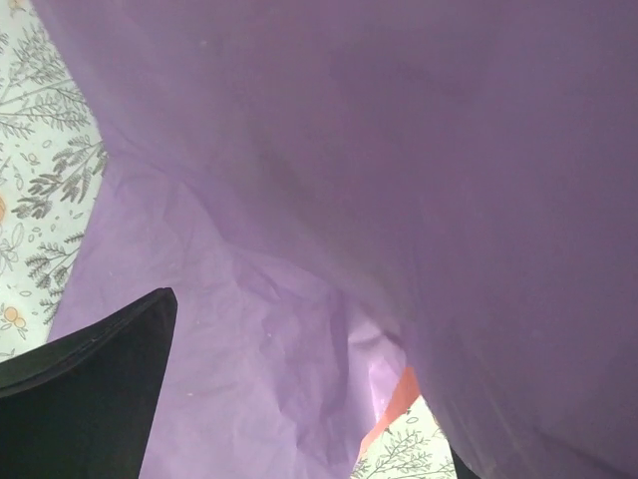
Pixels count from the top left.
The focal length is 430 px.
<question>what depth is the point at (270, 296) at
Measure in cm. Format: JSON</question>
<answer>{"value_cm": 32.0}</answer>
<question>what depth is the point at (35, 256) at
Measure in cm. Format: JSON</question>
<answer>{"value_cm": 32.6}</answer>
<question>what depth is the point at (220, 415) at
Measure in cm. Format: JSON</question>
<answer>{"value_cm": 34.4}</answer>
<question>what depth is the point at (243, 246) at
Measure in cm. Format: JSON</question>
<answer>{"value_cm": 31.4}</answer>
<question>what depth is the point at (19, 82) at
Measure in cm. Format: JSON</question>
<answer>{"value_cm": 30.0}</answer>
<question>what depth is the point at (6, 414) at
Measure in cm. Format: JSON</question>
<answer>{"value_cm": 6.3}</answer>
